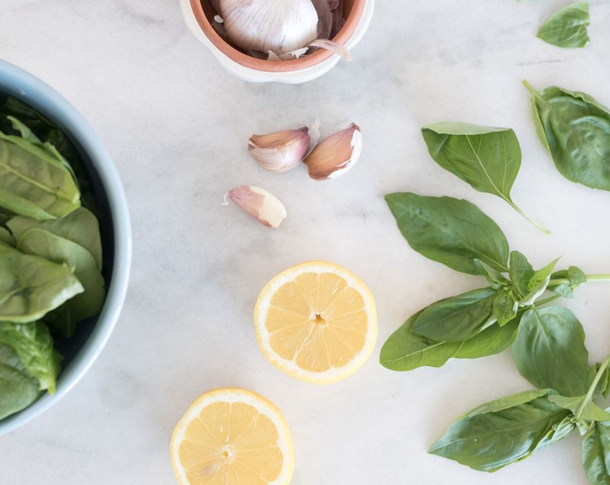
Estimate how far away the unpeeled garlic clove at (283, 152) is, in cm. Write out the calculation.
Edges: (248, 152), (310, 141)
Actual span ≈ 3.0 cm
Span in pixels = sqrt((310 - 248)^2 + (152 - 141)^2) = 63 px
Focal length ≈ 1060 px
Distance = focal length * actual span / span in pixels = 1060 * 3.0 / 63 = 50.5 cm
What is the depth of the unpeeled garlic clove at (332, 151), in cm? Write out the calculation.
Edges: (304, 165), (362, 134)
Actual span ≈ 3.1 cm
Span in pixels = sqrt((362 - 304)^2 + (165 - 134)^2) = 66 px
Distance = focal length * actual span / span in pixels = 1060 * 3.1 / 66 = 49.8 cm
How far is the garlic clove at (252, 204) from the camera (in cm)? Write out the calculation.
Edges: (233, 187), (282, 222)
Actual span ≈ 2.8 cm
Span in pixels = sqrt((282 - 233)^2 + (222 - 187)^2) = 60 px
Distance = focal length * actual span / span in pixels = 1060 * 2.8 / 60 = 49.5 cm
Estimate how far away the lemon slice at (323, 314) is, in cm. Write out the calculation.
Edges: (253, 320), (377, 320)
Actual span ≈ 5.9 cm
Span in pixels = 377 - 253 = 124 px
Distance = focal length * actual span / span in pixels = 1060 * 5.9 / 124 = 50.4 cm
